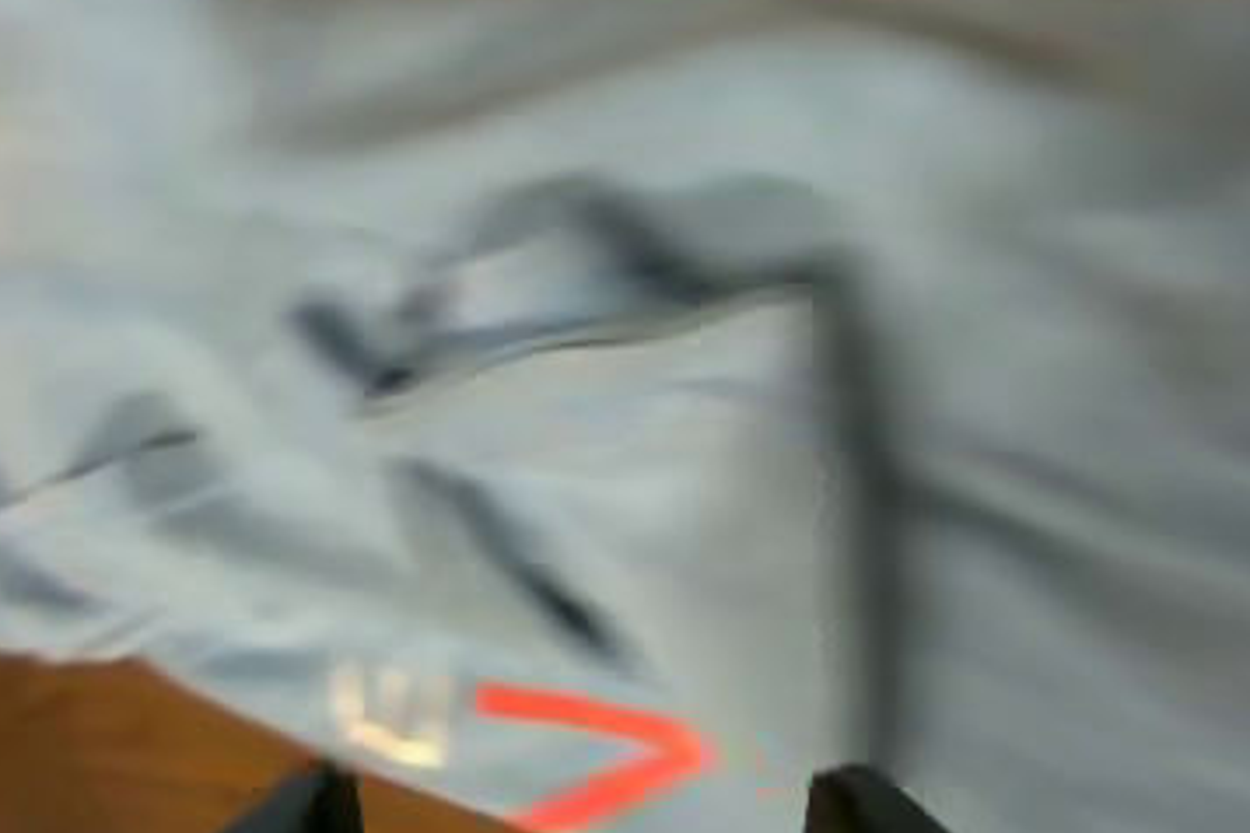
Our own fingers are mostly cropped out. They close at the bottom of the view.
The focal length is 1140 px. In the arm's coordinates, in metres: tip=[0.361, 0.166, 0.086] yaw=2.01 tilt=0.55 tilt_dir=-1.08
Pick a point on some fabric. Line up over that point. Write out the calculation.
Fabric: pixel (772, 362)
Going straight down, the gripper lands at: (916, 405)
Error right in the picture ≈ -0.019 m
Error up in the picture ≈ 0.007 m
Picture right, in the arm's axes = (cos(yaw), sin(yaw)) = (cos(2.01), sin(2.01)) = (-0.425, 0.905)
Picture up, in the arm's axes = (-sin(yaw), cos(yaw)) = (-0.905, -0.425)
Move = error right * picture right + error up * picture up = -0.019 * (-0.425, 0.905) + 0.007 * (-0.905, -0.425) = (0.002, -0.020) m
New position = tip + move = (0.361, 0.166) + (0.002, -0.020) = (0.363, 0.146) m
Length of the move = sqrt(0.002^2 + (-0.020)^2) = 0.02010 m
Lined up before moving (within 0.02 m)? 0.02010 >= 0.02, so no
